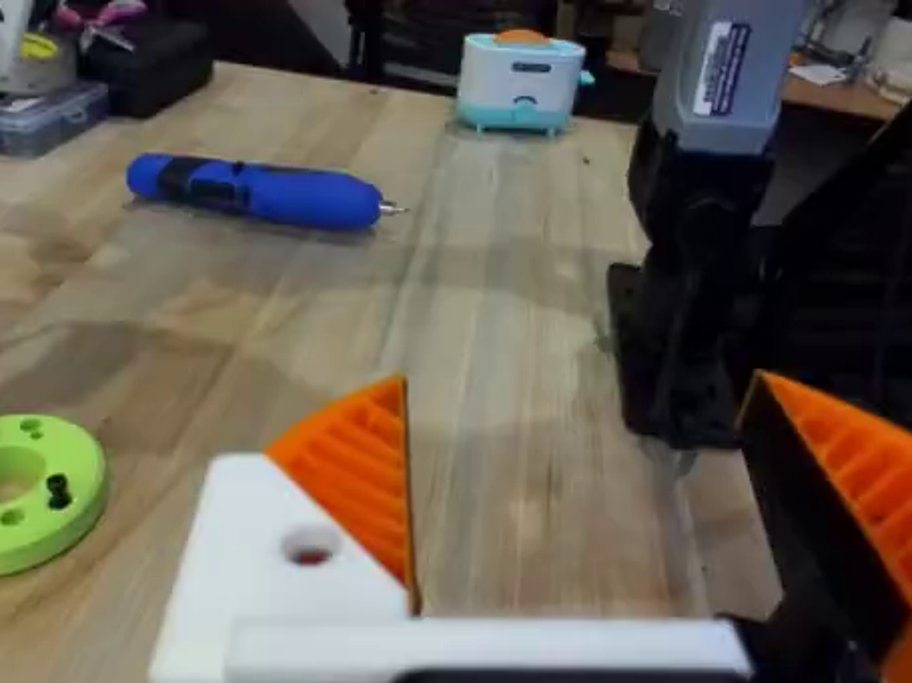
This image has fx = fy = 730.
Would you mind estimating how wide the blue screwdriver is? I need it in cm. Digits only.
4.1

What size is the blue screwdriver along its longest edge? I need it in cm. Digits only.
23.0

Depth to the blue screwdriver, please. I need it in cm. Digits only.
57.0

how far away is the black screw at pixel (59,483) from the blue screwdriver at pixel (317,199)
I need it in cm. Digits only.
31.8

